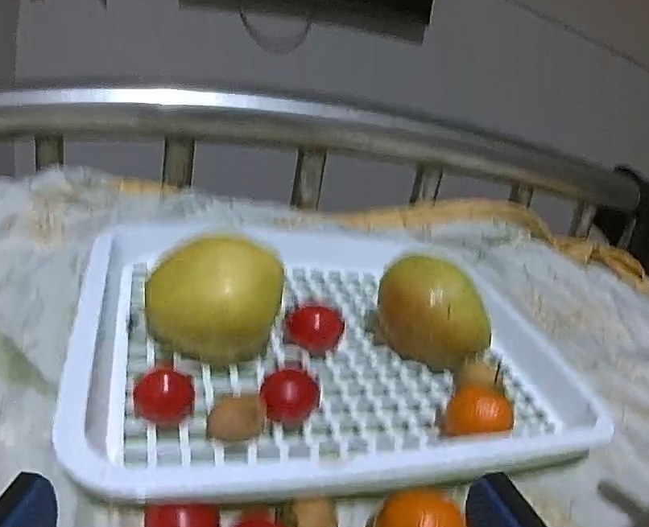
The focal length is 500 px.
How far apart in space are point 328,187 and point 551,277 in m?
1.130

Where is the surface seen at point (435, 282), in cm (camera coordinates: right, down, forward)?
(6.9, 1.0, 30.4)

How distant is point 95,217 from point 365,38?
4.291 ft

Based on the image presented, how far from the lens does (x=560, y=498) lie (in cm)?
24.1

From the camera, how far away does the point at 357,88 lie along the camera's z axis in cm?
153.0

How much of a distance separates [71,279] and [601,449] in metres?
0.389

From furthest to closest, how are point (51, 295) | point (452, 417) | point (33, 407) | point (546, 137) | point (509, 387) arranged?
1. point (546, 137)
2. point (509, 387)
3. point (51, 295)
4. point (452, 417)
5. point (33, 407)

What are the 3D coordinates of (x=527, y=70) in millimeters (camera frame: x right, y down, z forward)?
(754, -721, 1616)

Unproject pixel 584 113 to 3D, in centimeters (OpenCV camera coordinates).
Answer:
(105.1, -63.0, 173.9)

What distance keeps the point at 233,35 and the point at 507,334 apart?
1.312 metres

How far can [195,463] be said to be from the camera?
0.675 feet

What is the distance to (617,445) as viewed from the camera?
295mm

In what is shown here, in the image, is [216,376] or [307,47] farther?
[307,47]

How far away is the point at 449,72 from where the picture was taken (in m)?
1.566

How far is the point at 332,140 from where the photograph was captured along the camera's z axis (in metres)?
0.506

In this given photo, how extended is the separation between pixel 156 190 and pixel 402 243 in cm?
24.2

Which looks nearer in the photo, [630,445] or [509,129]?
[630,445]

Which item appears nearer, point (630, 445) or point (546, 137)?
point (630, 445)

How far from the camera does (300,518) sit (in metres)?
0.180

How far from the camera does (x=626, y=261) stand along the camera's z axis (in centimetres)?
62.1

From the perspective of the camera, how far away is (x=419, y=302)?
0.301m

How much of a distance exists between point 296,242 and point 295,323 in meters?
0.124

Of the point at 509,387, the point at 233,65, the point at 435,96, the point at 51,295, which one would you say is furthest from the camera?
the point at 435,96
